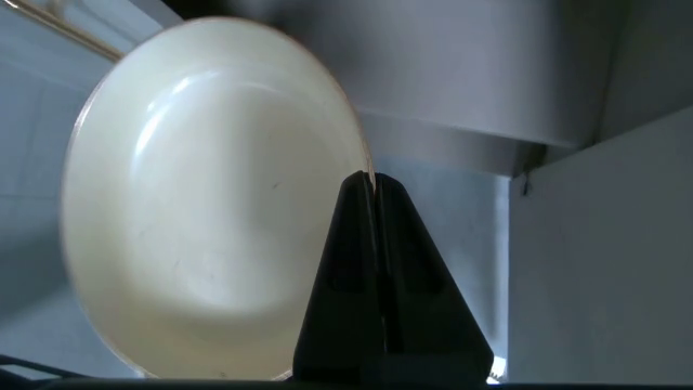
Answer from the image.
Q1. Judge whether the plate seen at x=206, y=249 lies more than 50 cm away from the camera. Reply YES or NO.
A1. NO

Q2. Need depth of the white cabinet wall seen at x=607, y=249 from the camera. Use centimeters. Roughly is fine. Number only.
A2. 33

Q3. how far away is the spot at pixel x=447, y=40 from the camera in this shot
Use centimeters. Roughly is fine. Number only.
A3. 44

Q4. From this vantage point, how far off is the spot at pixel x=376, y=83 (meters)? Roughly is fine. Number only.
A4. 0.46

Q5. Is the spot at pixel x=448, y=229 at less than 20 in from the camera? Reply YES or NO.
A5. NO

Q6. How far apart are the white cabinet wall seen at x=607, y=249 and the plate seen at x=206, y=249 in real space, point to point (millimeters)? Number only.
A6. 346

